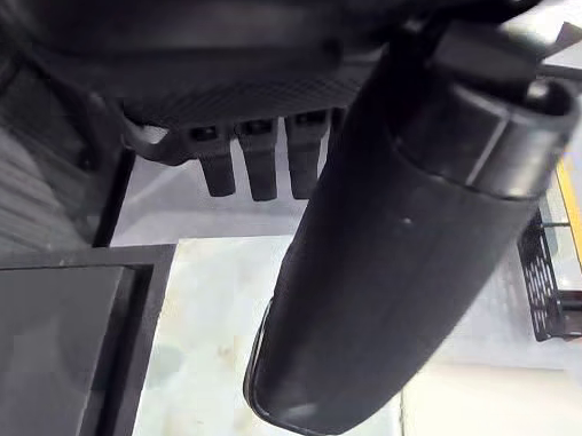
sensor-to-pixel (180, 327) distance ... 0.214m
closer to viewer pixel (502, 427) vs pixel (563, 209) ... pixel (502, 427)
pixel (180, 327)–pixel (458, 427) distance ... 0.201m
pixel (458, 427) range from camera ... 0.242m
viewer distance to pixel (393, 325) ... 0.065m
